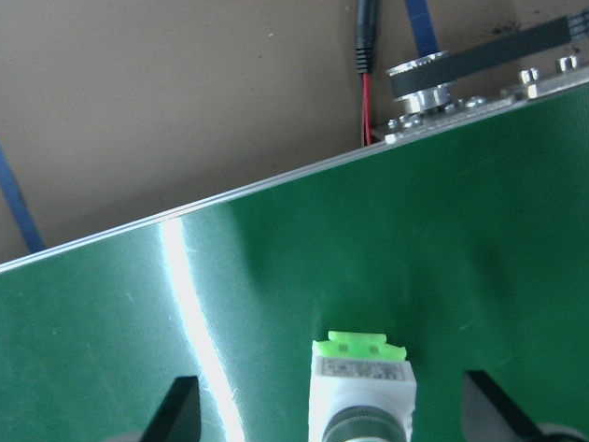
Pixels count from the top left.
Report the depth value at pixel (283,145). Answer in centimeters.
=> 23.2 cm
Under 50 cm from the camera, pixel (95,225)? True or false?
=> True
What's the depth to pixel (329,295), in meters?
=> 0.177 m
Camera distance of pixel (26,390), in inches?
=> 7.7 in
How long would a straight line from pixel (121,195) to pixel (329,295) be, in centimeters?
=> 13.7 cm
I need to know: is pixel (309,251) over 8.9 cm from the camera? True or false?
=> True
